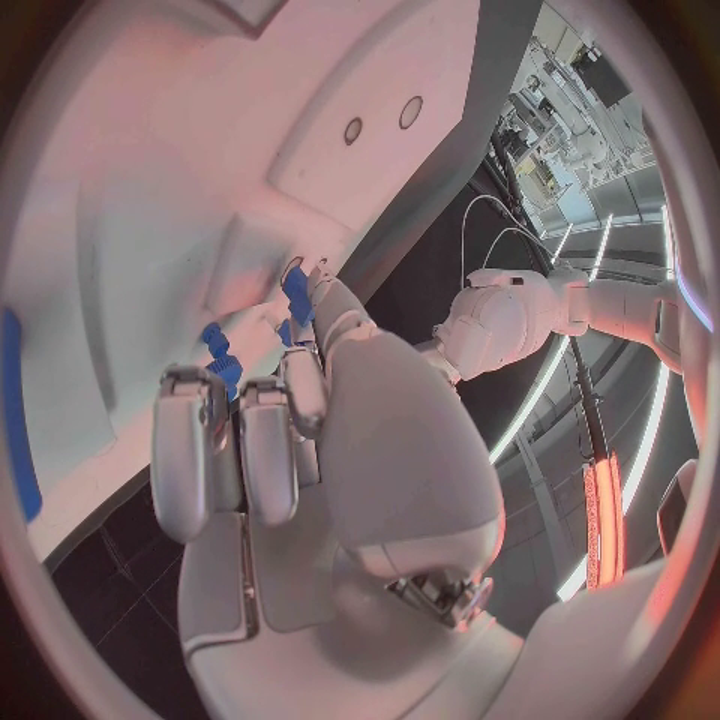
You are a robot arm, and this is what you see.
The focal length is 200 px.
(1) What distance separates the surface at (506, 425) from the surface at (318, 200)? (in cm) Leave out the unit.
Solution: 146.5
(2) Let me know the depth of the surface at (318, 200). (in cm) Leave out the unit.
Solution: 10.4
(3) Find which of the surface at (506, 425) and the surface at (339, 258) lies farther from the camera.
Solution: surface at (506, 425)
